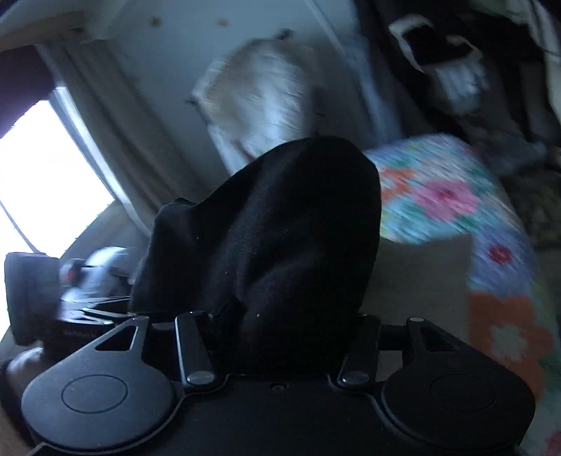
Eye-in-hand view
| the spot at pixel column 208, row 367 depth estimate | 0.062 meters. |
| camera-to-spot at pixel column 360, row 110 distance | 0.912 meters. |
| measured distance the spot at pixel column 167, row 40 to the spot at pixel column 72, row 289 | 1.557 meters. |
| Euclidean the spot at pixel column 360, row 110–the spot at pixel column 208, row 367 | 1.083 meters. |
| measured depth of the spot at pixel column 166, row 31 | 1.131 meters. |
